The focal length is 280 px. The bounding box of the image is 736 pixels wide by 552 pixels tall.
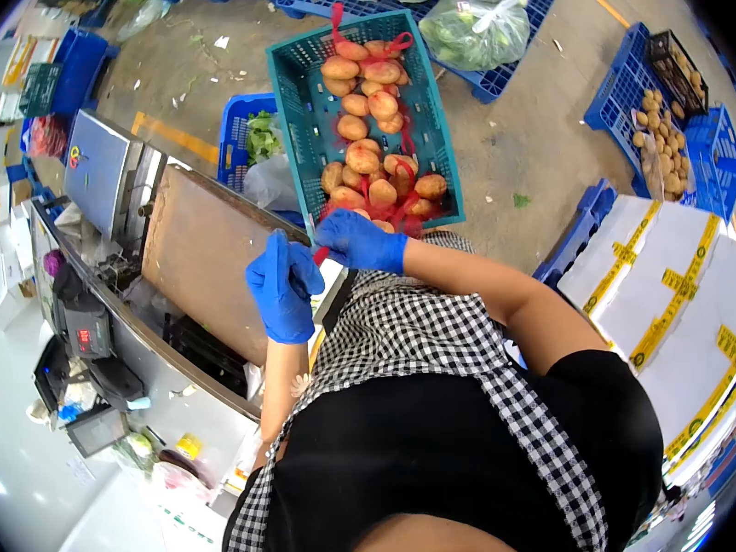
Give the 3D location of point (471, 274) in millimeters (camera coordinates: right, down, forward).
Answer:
(138, -2, 359)

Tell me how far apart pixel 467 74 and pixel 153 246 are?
4.422 feet

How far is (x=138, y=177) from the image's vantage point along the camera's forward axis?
0.813 meters

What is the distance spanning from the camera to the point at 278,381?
0.965ft

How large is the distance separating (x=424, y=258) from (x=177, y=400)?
0.946m

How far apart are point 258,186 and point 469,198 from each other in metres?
0.888

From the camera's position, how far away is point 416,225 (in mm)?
678

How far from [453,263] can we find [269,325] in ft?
0.811

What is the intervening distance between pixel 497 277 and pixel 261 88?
1390mm

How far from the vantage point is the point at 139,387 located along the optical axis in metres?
0.762

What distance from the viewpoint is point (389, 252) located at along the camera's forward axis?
40.0cm

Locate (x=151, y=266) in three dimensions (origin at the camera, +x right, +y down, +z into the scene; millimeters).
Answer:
(-781, -36, 806)

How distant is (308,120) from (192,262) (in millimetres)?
589

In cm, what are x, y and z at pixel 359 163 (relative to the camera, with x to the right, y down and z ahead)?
(-2.2, -30.3, 72.4)

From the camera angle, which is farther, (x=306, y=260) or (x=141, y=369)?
(x=141, y=369)

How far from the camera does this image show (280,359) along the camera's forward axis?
290 mm

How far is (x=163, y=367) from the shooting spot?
69.9 cm

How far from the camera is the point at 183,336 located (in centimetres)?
121.7

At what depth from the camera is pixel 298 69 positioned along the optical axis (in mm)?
702
